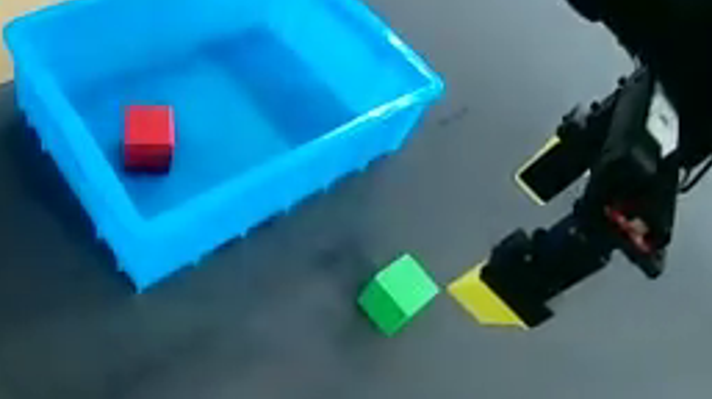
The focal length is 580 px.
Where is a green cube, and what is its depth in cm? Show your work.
Location: (400, 289)
Edges: (373, 319), (422, 270)
Size in the image = √((422 - 373)² + (319 - 270)²) = 69 px
Real size ≈ 4.0 cm
Depth = focal length · real size / size in the image = 580 · 4.0 / 69 = 33.6 cm
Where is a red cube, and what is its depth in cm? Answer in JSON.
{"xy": [148, 148], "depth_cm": 32.6}
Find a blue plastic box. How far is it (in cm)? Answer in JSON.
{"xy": [289, 87], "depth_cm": 42.2}
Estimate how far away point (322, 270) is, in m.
0.347
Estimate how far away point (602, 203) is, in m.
0.143
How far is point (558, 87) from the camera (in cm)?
54.3
